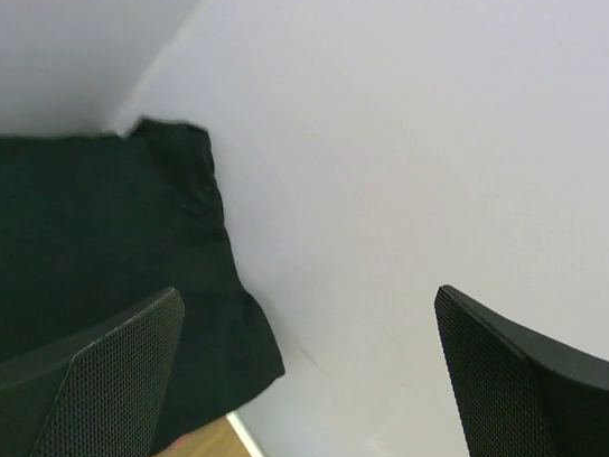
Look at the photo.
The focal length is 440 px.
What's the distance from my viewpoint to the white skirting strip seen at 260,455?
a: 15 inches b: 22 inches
a
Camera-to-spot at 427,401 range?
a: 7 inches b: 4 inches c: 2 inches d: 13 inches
d
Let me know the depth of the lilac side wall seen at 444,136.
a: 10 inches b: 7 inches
a
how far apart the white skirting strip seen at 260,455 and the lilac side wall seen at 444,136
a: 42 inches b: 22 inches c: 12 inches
c
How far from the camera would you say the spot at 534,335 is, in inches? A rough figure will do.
4 inches
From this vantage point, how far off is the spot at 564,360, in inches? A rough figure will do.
3 inches
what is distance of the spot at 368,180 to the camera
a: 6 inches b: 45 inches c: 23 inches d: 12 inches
d
